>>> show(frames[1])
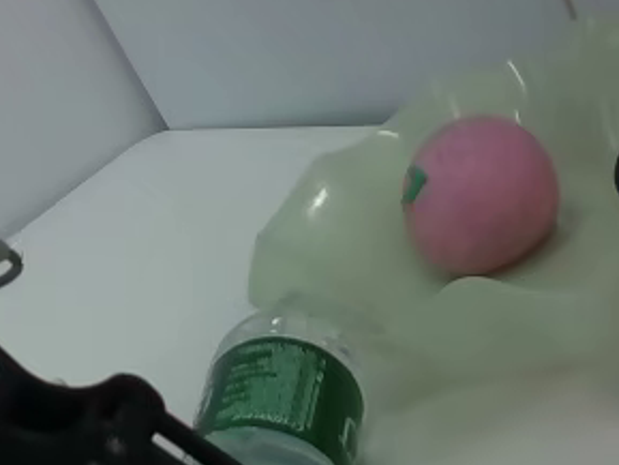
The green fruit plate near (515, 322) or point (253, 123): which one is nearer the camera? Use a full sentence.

For the green fruit plate near (515, 322) versus point (253, 123), closer to the camera is the green fruit plate near (515, 322).

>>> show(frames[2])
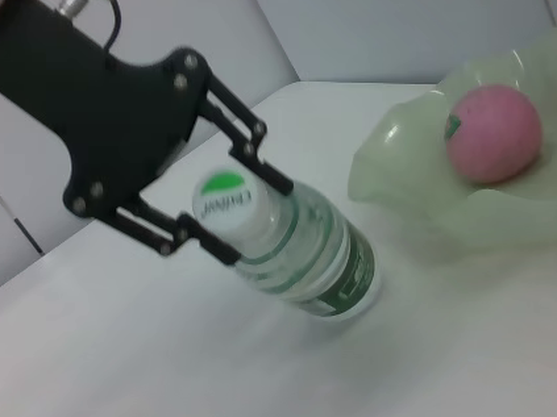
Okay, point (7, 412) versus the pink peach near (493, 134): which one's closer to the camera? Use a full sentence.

Looking at point (7, 412) and the pink peach near (493, 134), the camera sits closer to the pink peach near (493, 134).

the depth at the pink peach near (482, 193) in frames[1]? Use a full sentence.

Seen from the camera, the pink peach near (482, 193) in frames[1] lies at a depth of 524 millimeters.

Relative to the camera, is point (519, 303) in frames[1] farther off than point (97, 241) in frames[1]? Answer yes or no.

No.

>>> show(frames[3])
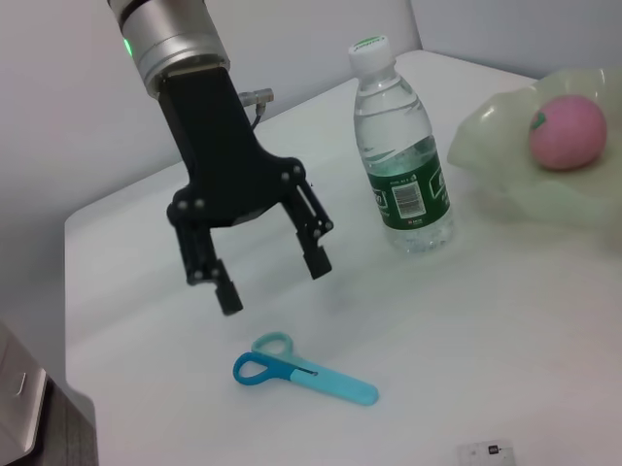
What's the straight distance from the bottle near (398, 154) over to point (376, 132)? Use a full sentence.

The estimated distance from point (376, 132) to the bottle near (398, 154) is 24 millimeters.

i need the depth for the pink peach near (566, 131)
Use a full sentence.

The camera sees the pink peach near (566, 131) at a depth of 500 millimeters.

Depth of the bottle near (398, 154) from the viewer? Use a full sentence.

From the viewpoint of this photo, the bottle near (398, 154) is 451 millimeters away.

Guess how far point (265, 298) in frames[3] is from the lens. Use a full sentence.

The estimated depth of point (265, 298) in frames[3] from the camera is 527 millimeters.

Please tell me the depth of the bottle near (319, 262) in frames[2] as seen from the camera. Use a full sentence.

The z-distance from the camera to the bottle near (319, 262) in frames[2] is 440 millimeters.

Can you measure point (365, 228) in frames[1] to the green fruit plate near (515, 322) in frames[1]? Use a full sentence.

The distance from point (365, 228) in frames[1] to the green fruit plate near (515, 322) in frames[1] is 148 millimeters.

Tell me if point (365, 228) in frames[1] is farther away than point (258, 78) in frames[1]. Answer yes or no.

No.

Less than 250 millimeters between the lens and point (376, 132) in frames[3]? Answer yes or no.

No.

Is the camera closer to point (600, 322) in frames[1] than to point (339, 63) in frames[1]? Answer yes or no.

Yes.

